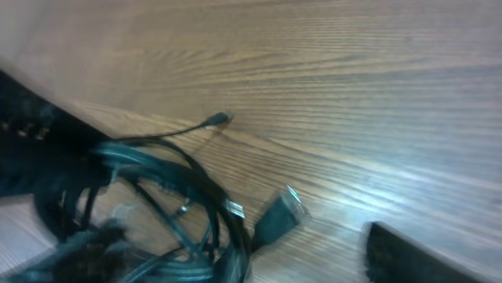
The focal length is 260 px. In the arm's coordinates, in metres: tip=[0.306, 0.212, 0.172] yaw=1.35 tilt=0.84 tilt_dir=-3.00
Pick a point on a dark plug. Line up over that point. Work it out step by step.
Dark plug: pixel (285, 215)
Where the gripper would land: (274, 233)
Error right in the picture ≈ 0.007 m
Error up in the picture ≈ 0.009 m
Picture right, in the arm's axes = (cos(yaw), sin(yaw)) = (cos(1.35), sin(1.35)) = (0.219, 0.976)
Picture up, in the arm's axes = (-sin(yaw), cos(yaw)) = (-0.976, 0.219)
Move = error right × picture right + error up × picture up = 0.007 × (0.219, 0.976) + 0.009 × (-0.976, 0.219) = (-0.007, 0.009) m
Target = tip + move = (0.306, 0.212) + (-0.007, 0.009) = (0.299, 0.221) m
Distance to move = √((-0.007)² + 0.009²) = 0.011 m
Already lined up (within 0.02 m)? 0.011 < 0.02, so yes
